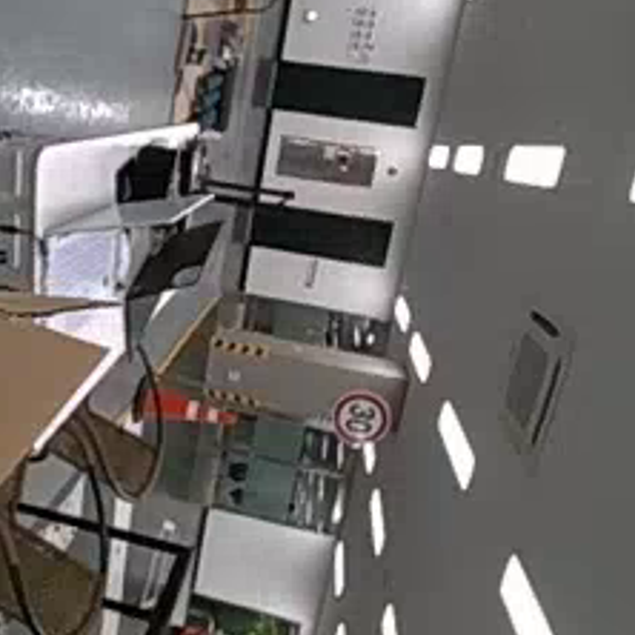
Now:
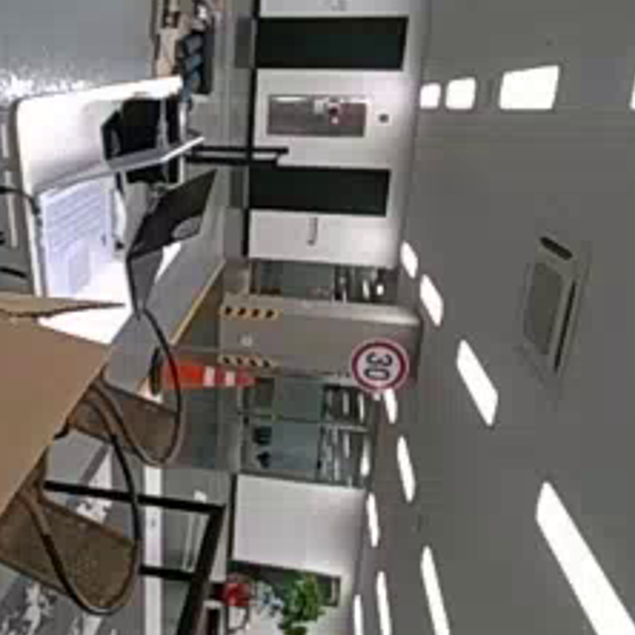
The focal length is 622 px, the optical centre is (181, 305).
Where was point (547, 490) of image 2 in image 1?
[514, 564]
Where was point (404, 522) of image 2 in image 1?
[370, 575]
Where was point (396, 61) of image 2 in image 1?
[410, 118]
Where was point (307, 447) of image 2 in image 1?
[281, 488]
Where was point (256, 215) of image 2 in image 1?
[256, 252]
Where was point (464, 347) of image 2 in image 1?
[447, 408]
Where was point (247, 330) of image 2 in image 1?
[235, 365]
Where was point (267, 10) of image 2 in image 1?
[289, 54]
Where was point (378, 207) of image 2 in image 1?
[378, 258]
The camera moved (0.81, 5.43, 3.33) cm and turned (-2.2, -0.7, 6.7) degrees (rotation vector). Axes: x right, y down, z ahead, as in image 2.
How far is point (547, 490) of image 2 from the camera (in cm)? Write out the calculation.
Same point in image 1: (514, 564)
Lens distortion: small
Corrected for the turn = (514, 564) rotated by (2.2, 0.7, -6.7) degrees = (546, 498)
Disparity in y = 498 − 490 = 8 px, too small to triangulate
Depth by eye ≈ 357.2 cm
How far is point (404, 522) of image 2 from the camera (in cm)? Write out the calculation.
Same point in image 1: (370, 575)
Lens distortion: small
Corrected for the turn = (370, 575) rotated by (2.2, 0.7, -6.7) degrees = (404, 524)
Disparity in y = 524 − 522 = 2 px, too small to triangulate
Depth by eye ≈ 762.4 cm
